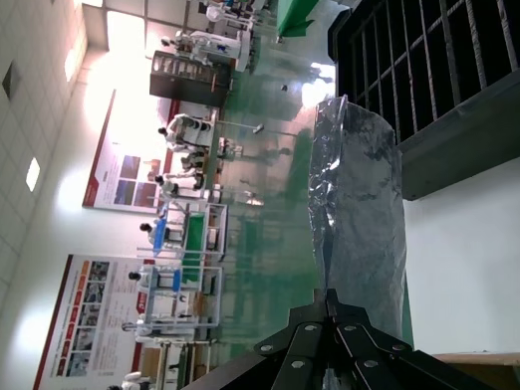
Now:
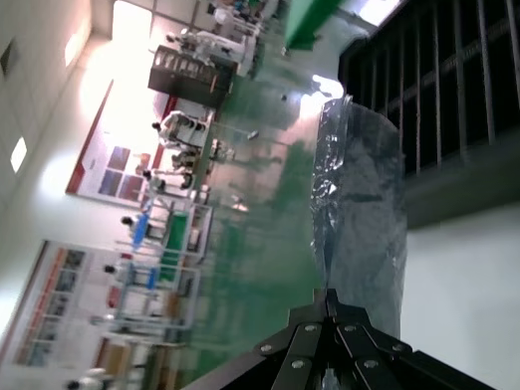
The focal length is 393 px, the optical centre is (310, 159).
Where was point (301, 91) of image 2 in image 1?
[300, 79]
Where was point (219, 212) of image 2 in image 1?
[234, 209]
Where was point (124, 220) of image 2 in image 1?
[142, 227]
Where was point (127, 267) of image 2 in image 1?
[150, 272]
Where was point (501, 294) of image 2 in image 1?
[511, 246]
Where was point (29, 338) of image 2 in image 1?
[66, 350]
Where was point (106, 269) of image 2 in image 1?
[131, 276]
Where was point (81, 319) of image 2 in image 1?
[113, 327]
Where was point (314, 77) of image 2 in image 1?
[312, 64]
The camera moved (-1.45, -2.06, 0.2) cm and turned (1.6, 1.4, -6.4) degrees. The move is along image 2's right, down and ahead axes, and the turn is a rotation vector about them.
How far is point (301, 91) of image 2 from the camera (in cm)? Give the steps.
In image 1: (300, 79)
Lens distortion: small
Without the rotation = (300, 79) rotated by (-1.6, -1.4, 6.4) degrees = (299, 89)
Parallax in x = 299 − 301 = -2 px, too small to triangulate
Depth by eye ≈ 401.0 cm
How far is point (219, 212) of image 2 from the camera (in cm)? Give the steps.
In image 1: (234, 209)
Lens distortion: small
Without the rotation = (234, 209) rotated by (-1.6, -1.4, 6.4) degrees = (218, 211)
Parallax in x = 218 − 219 = -1 px, too small to triangulate
Depth by eye ≈ 620.8 cm
